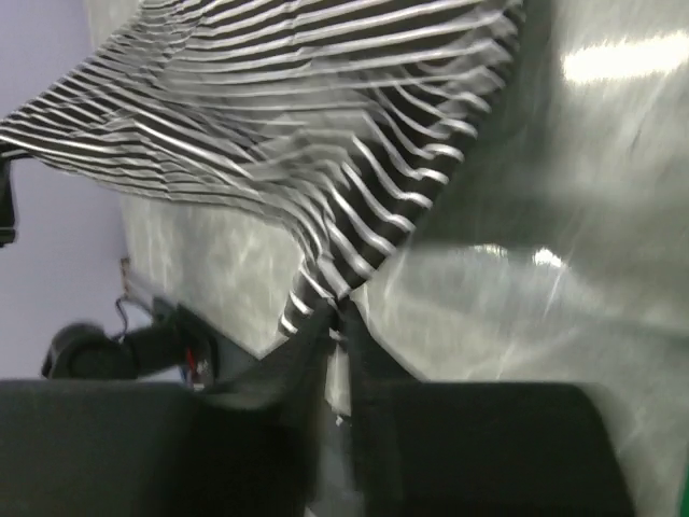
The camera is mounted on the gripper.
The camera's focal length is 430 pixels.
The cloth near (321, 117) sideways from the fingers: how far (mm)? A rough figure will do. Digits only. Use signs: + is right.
-12

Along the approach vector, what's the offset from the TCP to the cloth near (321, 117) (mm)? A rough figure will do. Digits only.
117

